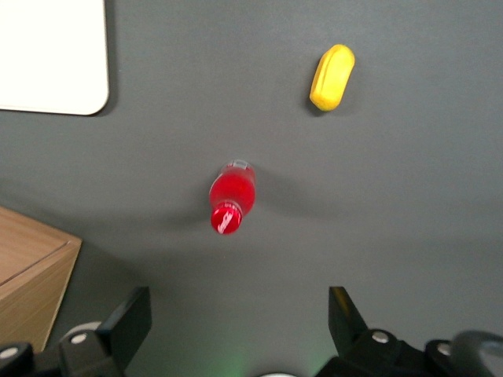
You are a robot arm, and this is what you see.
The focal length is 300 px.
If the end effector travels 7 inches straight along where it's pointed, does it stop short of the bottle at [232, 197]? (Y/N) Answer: N
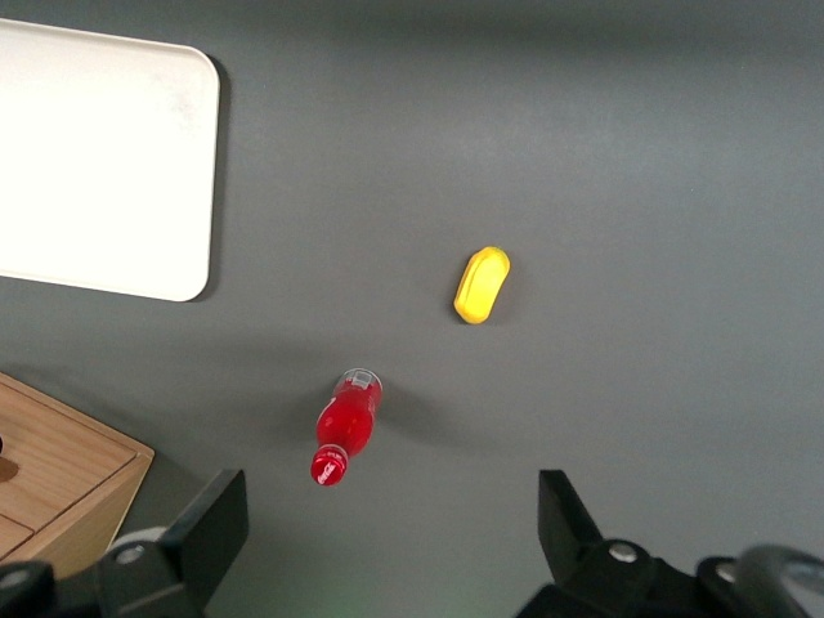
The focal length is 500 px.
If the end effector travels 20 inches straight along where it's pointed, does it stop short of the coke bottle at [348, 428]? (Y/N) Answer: N
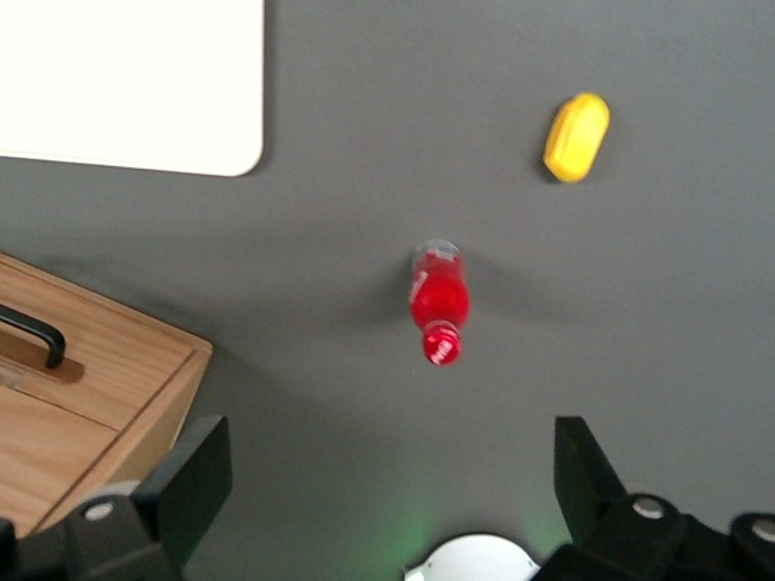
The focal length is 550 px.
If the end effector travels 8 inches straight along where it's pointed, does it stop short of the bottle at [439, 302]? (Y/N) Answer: Y
